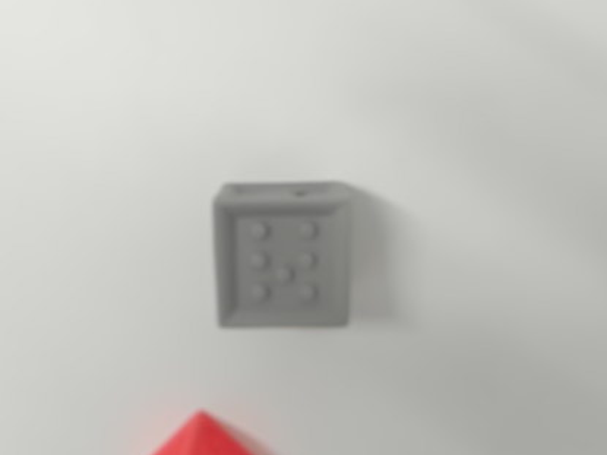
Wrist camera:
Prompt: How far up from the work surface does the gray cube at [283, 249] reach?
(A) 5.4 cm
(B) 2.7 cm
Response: A

